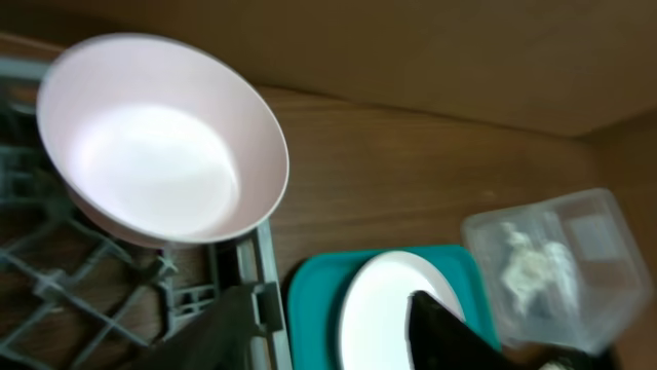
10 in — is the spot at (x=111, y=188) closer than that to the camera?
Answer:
yes
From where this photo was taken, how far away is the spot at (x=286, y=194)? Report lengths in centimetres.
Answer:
approx. 35 cm
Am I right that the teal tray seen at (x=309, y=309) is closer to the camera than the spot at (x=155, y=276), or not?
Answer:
no
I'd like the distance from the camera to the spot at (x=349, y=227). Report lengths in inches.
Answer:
approx. 15 in
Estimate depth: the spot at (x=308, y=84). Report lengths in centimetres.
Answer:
approx. 40 cm
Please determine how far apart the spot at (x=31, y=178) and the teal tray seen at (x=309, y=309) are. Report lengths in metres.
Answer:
approx. 0.25 m
